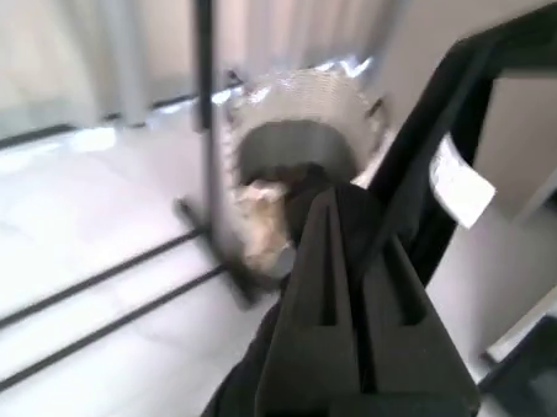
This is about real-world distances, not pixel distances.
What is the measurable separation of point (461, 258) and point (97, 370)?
1.054 metres

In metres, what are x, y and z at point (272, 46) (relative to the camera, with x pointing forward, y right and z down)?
(1.604, -0.019, -0.648)

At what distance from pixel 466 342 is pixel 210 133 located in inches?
33.84

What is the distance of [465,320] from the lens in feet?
3.578

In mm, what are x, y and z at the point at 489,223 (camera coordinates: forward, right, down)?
(1351, 743, 52)

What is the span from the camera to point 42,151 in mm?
1332

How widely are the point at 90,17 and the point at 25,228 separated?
61.9 cm

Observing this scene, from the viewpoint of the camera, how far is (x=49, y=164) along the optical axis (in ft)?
4.272

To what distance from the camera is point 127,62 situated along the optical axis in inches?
49.83

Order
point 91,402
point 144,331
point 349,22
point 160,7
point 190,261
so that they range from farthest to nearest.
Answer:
point 349,22 > point 160,7 > point 190,261 > point 144,331 > point 91,402

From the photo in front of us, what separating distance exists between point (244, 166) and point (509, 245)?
36.56 inches

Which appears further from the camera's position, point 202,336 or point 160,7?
point 160,7

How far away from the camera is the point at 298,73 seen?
1.005 m

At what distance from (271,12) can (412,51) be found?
21.31 inches

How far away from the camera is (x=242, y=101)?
0.889m

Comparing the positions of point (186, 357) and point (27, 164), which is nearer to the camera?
point (186, 357)

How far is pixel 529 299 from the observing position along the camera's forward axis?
1155 mm

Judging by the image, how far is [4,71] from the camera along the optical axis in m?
1.210

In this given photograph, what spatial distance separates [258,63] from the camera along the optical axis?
160.4 centimetres

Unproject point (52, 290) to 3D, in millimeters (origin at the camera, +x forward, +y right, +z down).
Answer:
(1027, -558, 205)

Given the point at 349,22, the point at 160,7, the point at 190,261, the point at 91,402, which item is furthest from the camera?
the point at 349,22

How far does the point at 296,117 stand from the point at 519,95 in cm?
74.0
